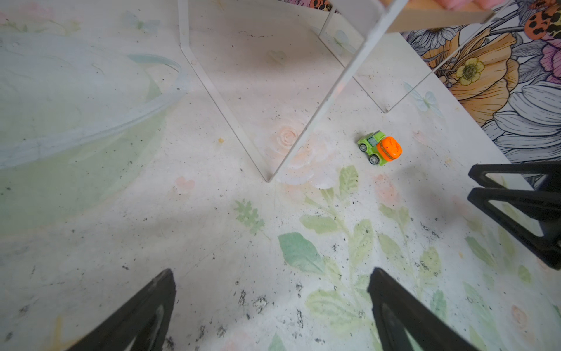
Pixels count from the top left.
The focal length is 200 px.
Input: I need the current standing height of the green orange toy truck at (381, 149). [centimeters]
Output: It stands 3.6cm high.
